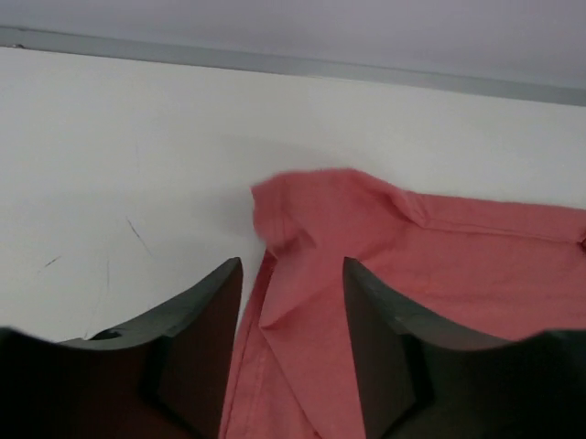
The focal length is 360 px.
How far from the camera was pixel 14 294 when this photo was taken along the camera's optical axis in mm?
301

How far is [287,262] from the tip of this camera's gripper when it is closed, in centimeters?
17.0

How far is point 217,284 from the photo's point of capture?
0.367ft

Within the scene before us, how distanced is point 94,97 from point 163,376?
0.366 metres

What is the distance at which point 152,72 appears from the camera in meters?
0.359

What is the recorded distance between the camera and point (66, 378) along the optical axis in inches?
1.71

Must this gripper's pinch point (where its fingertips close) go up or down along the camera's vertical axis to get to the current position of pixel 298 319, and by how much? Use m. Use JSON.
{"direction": "down", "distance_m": 0.064}

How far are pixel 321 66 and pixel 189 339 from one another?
35.8cm

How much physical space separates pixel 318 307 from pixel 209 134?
7.54 inches

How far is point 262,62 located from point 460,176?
0.766 ft

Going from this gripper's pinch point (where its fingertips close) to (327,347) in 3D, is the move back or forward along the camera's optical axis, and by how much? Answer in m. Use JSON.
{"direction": "forward", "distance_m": 0.155}

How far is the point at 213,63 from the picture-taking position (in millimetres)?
370

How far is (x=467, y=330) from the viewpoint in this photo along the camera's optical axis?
7.7 cm

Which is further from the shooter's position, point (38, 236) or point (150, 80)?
point (150, 80)

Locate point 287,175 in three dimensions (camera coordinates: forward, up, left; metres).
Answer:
(0.335, 0.047, 0.007)

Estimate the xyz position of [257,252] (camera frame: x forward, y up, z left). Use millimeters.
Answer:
(320, -25, 33)

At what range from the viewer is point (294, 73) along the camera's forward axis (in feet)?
1.220

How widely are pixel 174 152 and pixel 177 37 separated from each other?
5.03 inches

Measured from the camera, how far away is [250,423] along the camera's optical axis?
287 mm

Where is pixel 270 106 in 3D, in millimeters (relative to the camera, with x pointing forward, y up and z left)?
(358, 118, 25)

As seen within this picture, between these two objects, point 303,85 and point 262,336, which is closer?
point 262,336

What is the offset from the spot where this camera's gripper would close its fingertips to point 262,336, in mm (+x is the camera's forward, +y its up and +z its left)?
(154, -77, 26)

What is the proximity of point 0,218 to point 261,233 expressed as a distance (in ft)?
0.763

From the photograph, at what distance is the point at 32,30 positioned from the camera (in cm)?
37.3

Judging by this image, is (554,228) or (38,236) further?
(554,228)
